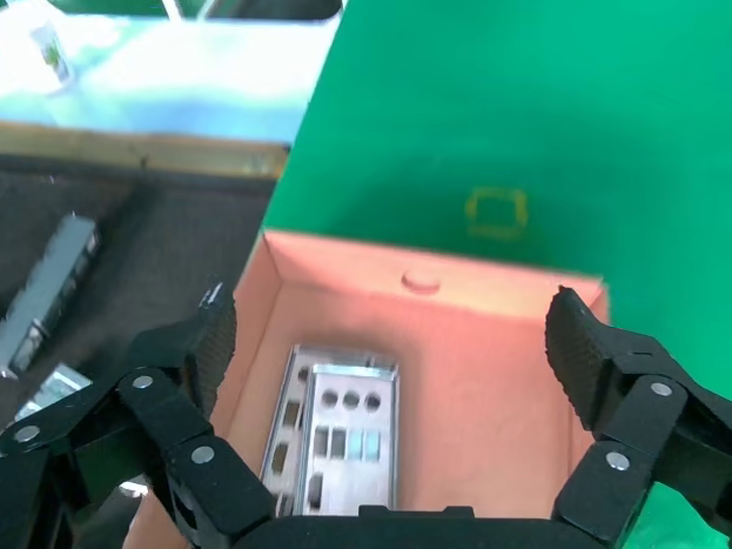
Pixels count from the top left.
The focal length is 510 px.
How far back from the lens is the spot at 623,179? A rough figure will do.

About 344mm.

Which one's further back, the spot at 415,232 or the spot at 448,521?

The spot at 415,232.

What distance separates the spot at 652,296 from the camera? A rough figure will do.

About 295mm.

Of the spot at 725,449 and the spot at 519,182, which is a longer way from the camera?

The spot at 519,182.

